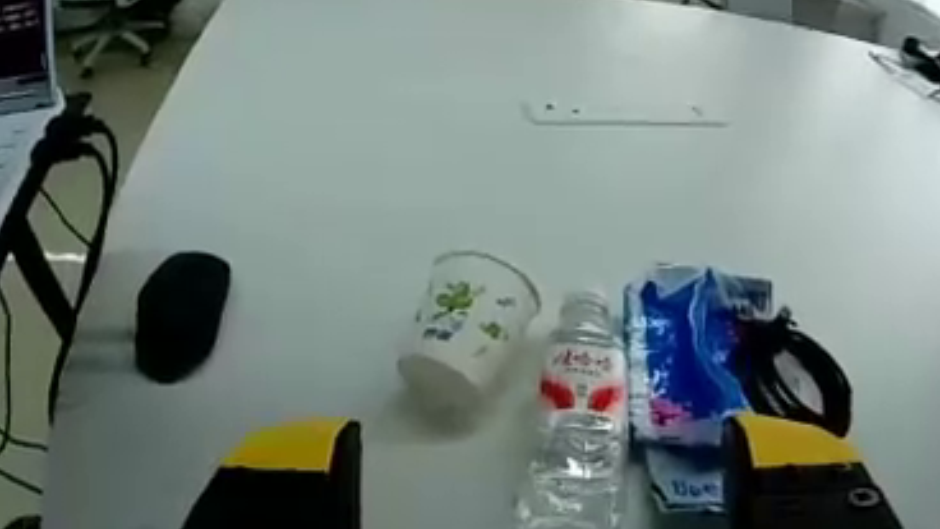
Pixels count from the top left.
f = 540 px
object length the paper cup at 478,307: 96 millimetres
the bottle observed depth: 258 millimetres
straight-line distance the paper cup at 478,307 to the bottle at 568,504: 124 millimetres
